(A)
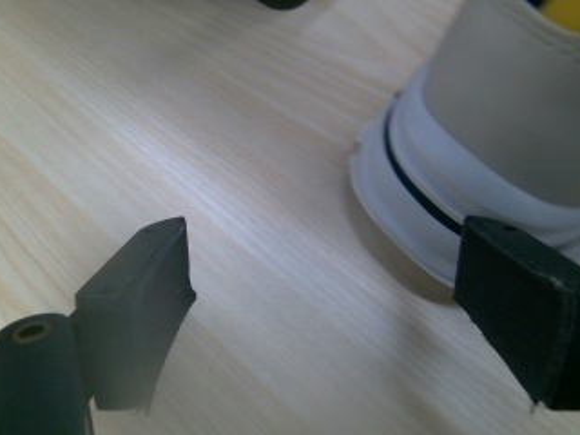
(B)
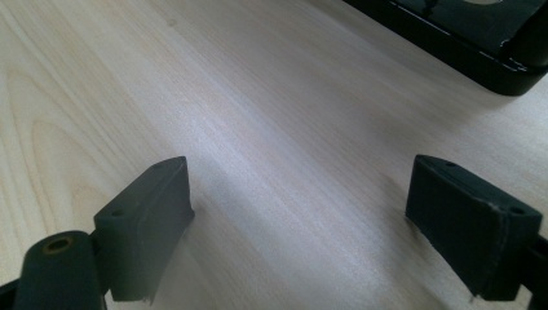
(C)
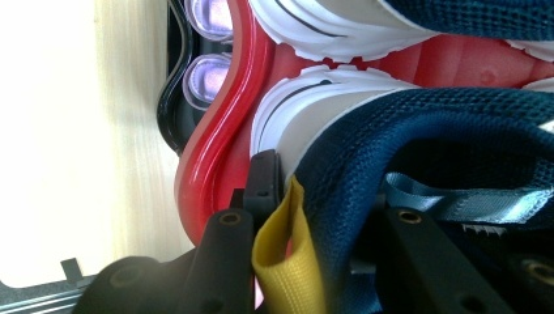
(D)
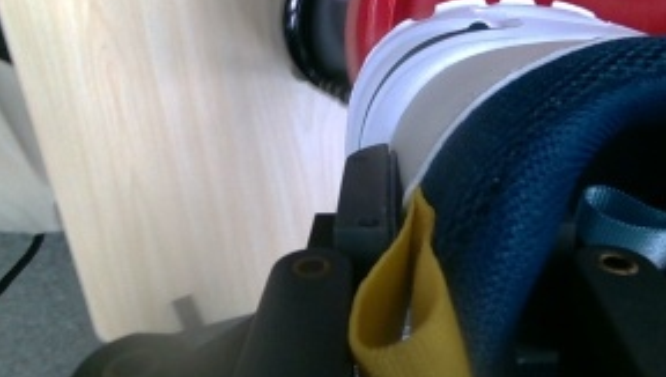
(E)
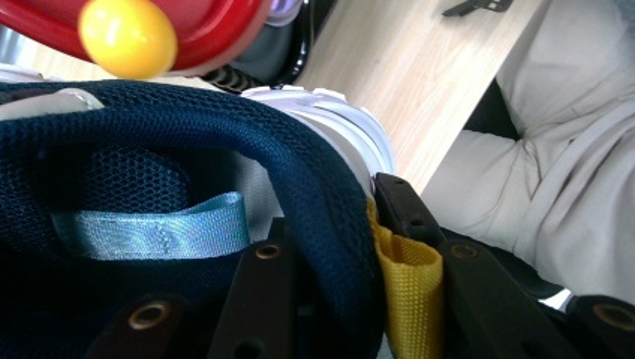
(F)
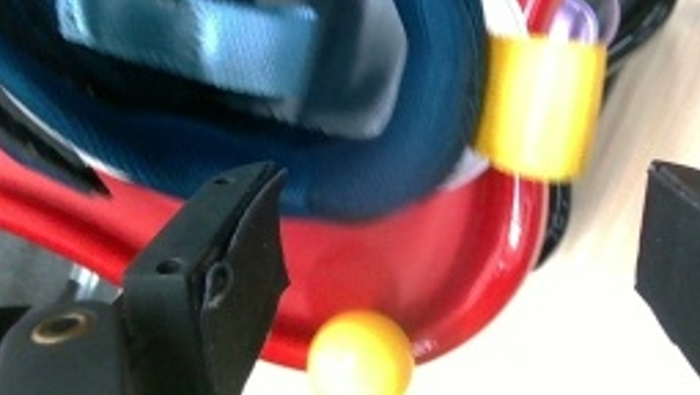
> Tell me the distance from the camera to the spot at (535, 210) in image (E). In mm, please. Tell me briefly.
I'd say 515 millimeters.
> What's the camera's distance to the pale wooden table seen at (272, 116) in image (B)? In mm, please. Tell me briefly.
About 123 millimeters.
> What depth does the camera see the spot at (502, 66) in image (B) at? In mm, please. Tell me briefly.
Close to 120 millimeters.
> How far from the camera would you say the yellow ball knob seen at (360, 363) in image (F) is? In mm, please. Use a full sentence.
The yellow ball knob seen at (360, 363) in image (F) sits about 167 millimeters away.
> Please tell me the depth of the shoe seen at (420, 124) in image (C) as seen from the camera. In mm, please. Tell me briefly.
I'd say 79 millimeters.
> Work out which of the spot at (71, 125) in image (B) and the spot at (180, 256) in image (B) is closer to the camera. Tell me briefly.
Should be the spot at (180, 256) in image (B).
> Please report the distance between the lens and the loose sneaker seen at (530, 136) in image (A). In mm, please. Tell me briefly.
Approximately 97 millimeters.
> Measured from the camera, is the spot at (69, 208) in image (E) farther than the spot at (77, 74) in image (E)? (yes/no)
No.
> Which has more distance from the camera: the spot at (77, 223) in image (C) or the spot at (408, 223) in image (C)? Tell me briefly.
That's the spot at (77, 223) in image (C).
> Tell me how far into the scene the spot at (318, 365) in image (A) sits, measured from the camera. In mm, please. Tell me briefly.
120 millimeters, roughly.
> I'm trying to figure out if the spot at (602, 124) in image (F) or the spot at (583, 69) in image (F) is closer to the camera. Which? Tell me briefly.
The spot at (583, 69) in image (F) is closest.
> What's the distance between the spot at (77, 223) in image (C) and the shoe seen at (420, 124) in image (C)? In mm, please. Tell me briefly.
They're about 509 millimeters apart.
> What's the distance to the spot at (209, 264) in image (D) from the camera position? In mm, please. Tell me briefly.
Approximately 545 millimeters.
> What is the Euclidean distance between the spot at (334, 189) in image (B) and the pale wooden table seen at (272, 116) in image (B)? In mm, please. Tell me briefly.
Straight line: 41 millimeters.
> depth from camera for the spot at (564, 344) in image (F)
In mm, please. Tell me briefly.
About 476 millimeters from the camera.
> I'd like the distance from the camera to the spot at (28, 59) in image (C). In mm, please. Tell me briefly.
About 348 millimeters from the camera.
